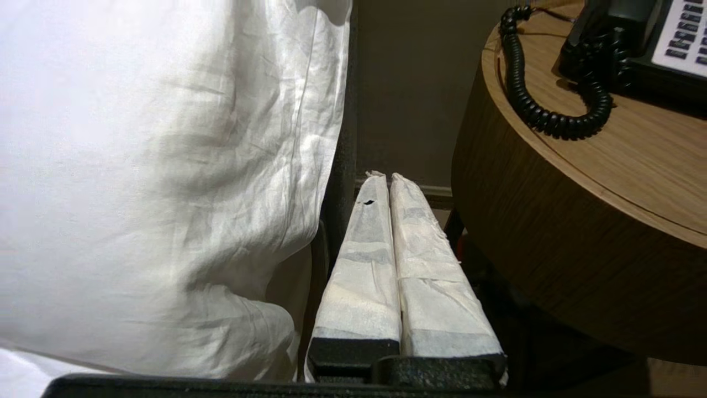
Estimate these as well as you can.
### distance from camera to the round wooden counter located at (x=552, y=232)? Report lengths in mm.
Roughly 292mm.

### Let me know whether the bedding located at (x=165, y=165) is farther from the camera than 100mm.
Yes

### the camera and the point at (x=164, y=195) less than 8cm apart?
No

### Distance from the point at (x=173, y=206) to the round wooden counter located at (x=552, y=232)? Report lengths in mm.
Looks like 280mm.

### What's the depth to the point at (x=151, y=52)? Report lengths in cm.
Depth: 21.2cm.

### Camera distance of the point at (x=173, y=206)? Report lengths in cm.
Around 19.1cm.

